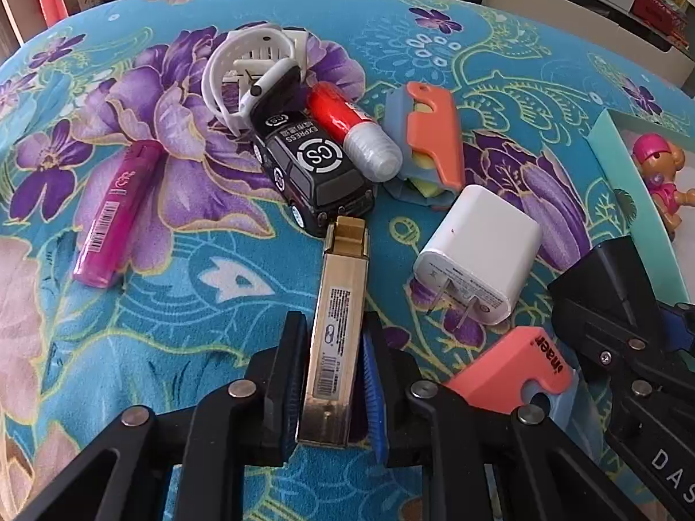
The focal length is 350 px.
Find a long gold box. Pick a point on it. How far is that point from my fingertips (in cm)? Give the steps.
Where the fingertips would meet: pixel (328, 320), depth ≈ 13.1 cm
Long gold box: pixel (336, 324), depth ≈ 10.6 cm
Ahead = object depth - fingertip depth = 10.6 - 13.1 = -2.5 cm
Right of the fingertips ≈ 0.3 cm
Down from the fingertips ≈ -0.6 cm
Distance = √(ahead² + right² + down²) = √((-2.5)² + 0.3² + (-0.6)²) = 2.6 cm
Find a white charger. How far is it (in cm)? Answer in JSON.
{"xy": [477, 260], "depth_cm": 11.8}
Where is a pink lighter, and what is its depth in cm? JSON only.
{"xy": [115, 209], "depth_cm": 13.8}
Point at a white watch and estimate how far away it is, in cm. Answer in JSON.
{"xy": [248, 77], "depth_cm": 16.3}
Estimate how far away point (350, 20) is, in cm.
24.6
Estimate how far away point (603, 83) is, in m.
0.240
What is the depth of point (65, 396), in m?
0.098
